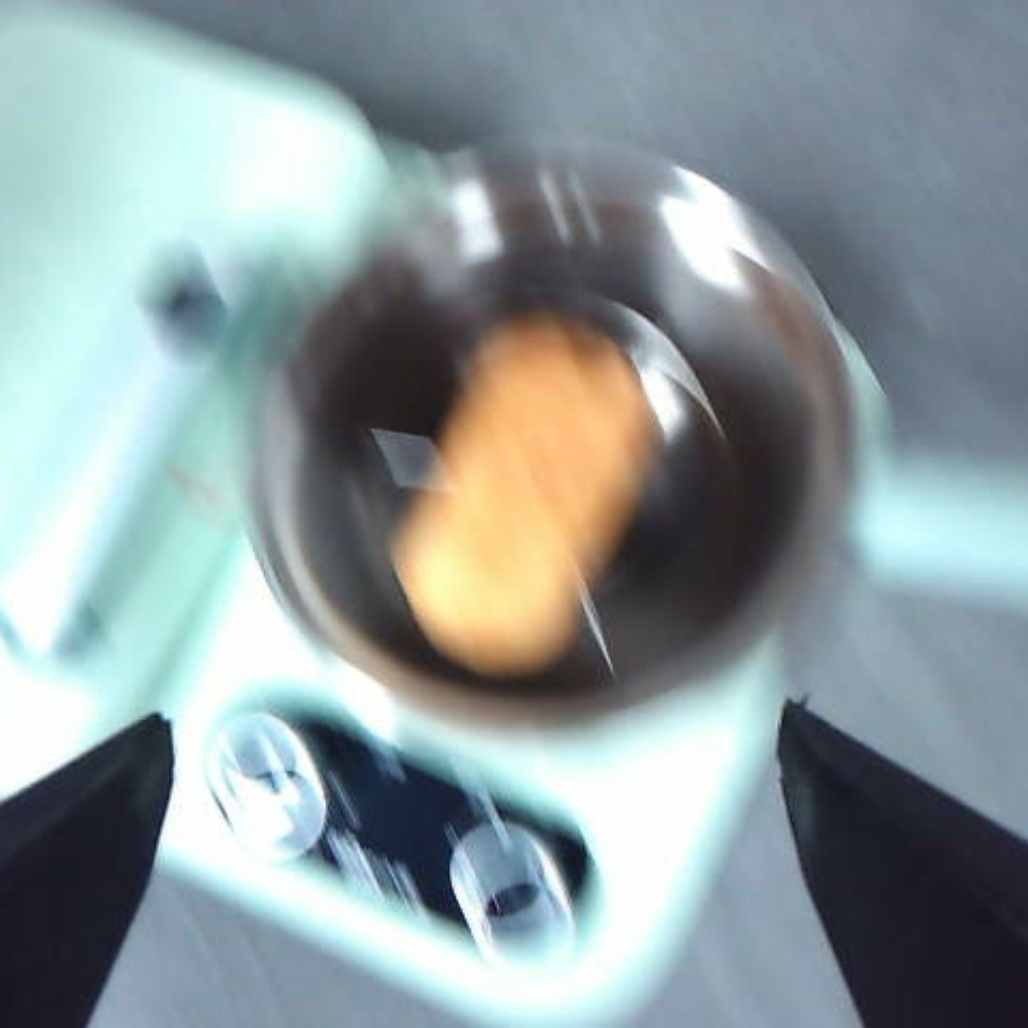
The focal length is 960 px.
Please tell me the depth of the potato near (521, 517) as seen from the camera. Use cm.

24.4 cm.

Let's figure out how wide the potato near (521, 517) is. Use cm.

5.3 cm.

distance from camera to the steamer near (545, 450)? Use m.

0.245 m.

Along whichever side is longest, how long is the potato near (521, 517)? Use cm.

9.3 cm.

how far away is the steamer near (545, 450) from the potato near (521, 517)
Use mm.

18 mm.

